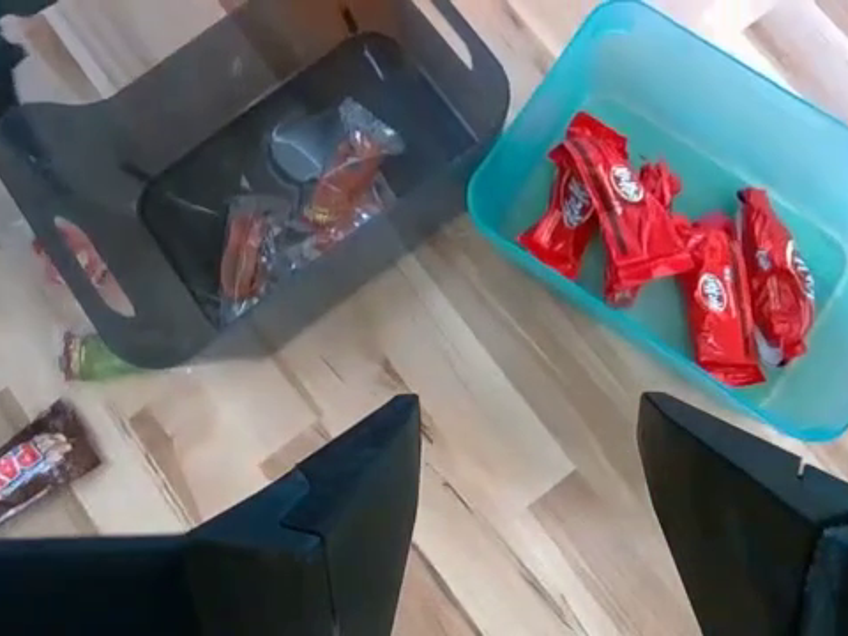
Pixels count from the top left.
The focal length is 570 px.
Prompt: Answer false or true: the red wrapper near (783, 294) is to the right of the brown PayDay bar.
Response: true

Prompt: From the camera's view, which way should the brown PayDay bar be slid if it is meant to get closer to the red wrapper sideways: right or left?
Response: right

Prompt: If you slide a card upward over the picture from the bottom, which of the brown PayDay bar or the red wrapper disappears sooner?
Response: the brown PayDay bar

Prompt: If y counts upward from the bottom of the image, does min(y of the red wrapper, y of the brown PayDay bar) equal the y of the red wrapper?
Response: no

